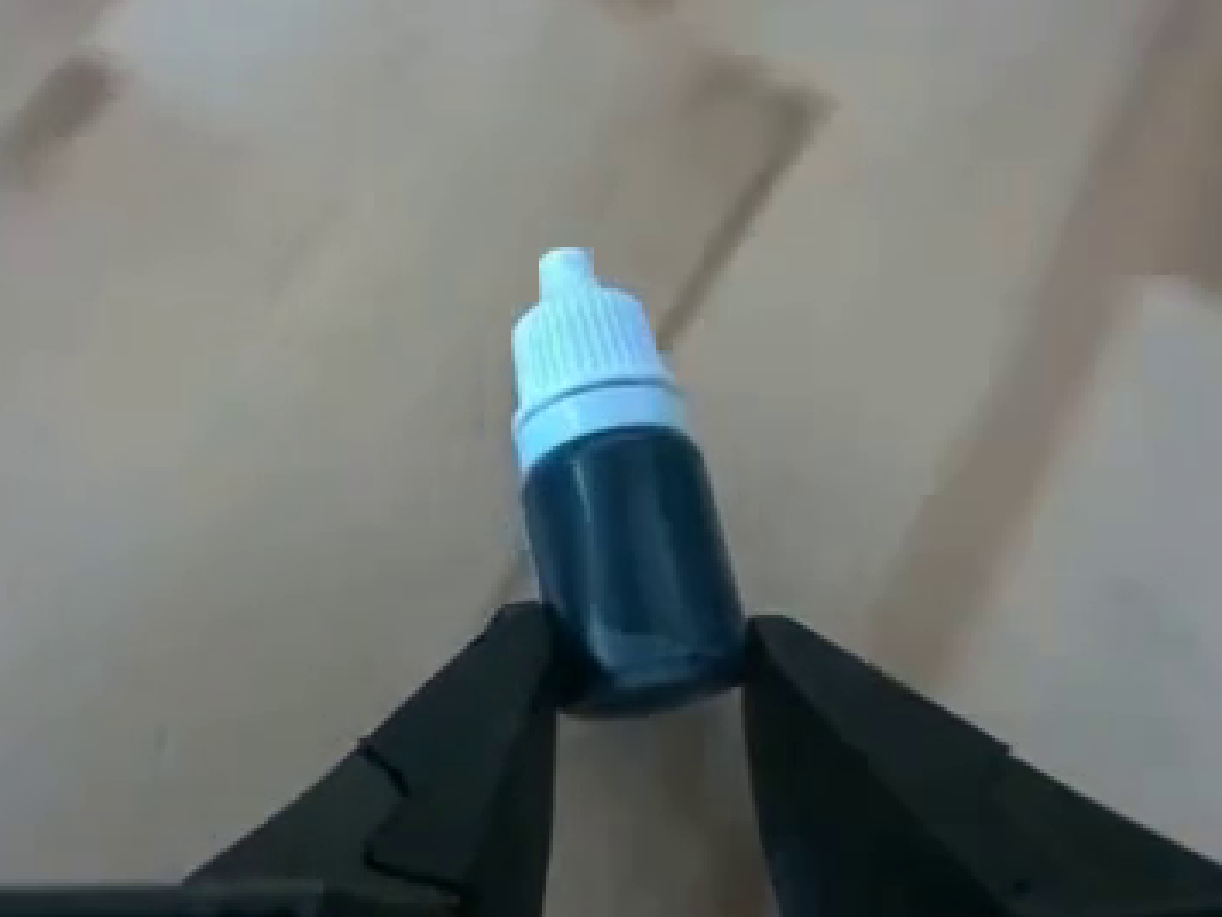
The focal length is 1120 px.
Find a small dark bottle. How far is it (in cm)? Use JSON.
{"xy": [629, 523], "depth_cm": 10.0}
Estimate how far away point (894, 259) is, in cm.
13.6
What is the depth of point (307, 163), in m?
0.139
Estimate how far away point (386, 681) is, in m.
0.117
